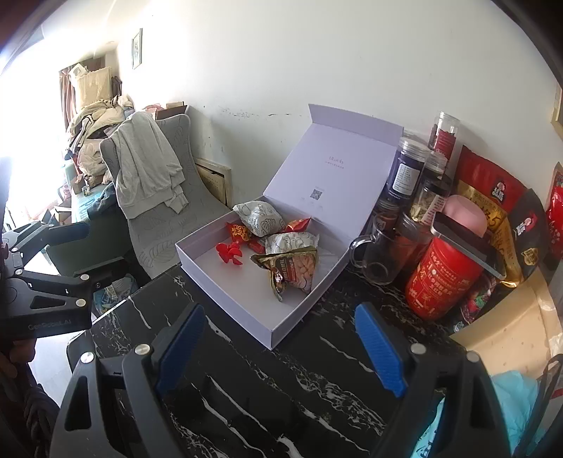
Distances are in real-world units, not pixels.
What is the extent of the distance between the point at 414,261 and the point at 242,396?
38.4cm

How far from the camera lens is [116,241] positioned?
842 mm

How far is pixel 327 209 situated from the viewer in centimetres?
39.7

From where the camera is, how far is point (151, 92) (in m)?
1.10

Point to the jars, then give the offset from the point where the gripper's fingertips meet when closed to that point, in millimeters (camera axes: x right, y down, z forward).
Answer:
(405, 172), offset (213, -158, 182)

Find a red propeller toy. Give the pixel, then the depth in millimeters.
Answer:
[229, 253], 360 millimeters

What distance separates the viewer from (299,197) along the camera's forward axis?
0.43 metres

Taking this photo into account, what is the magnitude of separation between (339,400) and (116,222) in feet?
3.47

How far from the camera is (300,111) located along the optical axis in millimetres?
566

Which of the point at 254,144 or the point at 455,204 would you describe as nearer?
the point at 455,204

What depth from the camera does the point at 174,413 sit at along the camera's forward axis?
0.19 meters

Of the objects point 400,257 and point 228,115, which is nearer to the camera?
point 400,257

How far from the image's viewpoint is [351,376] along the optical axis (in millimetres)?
245

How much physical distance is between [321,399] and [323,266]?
23.2 centimetres

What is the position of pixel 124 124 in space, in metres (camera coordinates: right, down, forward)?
(-0.649, -0.498, 0.628)

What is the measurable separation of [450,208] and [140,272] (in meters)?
1.16

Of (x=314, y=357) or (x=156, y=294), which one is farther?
(x=156, y=294)

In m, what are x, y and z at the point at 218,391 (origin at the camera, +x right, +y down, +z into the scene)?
(-0.079, 0.190, 0.223)

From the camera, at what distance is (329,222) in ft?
1.28
